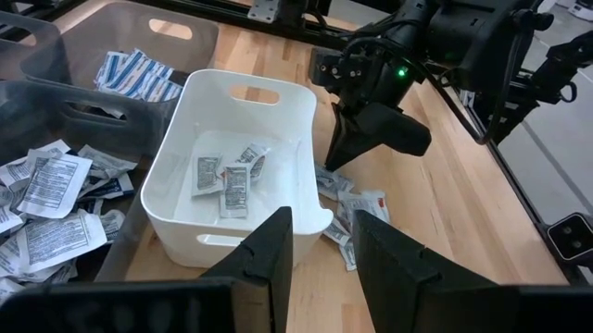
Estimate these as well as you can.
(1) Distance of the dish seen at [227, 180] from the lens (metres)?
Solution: 0.313 metres.
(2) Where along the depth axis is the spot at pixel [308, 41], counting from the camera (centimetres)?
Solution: 61.6 centimetres.
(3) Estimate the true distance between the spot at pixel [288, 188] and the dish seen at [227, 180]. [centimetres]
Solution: 6.9 centimetres.
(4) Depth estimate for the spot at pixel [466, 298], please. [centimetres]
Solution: 4.7 centimetres.
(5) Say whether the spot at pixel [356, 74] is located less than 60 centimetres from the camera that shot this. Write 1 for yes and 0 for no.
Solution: 1
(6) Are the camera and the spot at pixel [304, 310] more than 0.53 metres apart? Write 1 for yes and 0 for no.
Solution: 0
